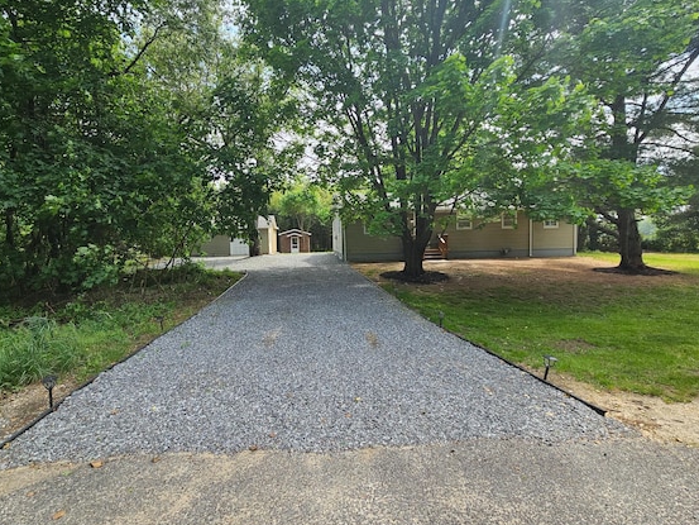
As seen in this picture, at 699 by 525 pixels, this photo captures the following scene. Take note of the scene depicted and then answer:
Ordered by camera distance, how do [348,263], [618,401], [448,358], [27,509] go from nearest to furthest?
[27,509] → [618,401] → [448,358] → [348,263]

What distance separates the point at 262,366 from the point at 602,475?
10.2 feet

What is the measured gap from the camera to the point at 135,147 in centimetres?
691

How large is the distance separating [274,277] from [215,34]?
8130 millimetres

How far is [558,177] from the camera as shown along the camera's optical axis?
22.8 ft

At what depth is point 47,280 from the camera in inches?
260

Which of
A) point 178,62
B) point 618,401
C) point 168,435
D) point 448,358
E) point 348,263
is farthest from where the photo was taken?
point 348,263

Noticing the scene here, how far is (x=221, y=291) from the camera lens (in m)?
8.68

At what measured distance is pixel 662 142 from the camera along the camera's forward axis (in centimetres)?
1032

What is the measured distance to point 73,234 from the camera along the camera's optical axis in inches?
239

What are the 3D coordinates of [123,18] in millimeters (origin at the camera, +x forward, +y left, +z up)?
(6749, 4863, 5233)

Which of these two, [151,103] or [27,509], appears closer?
[27,509]

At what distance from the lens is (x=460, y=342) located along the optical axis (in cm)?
471

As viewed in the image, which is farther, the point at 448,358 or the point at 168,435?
the point at 448,358

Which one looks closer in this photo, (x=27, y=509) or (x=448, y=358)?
(x=27, y=509)

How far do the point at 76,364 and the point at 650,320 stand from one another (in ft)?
27.8

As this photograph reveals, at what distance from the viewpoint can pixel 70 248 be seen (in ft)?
21.6

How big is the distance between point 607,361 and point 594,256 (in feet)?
56.6

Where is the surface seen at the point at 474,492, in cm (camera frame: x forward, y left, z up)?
(196, -72, -132)

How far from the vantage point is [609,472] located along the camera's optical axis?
216 centimetres

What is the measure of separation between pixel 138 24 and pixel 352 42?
17.4 ft

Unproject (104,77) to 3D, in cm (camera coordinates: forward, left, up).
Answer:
(660, 514, 386)

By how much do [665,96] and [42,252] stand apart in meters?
16.7
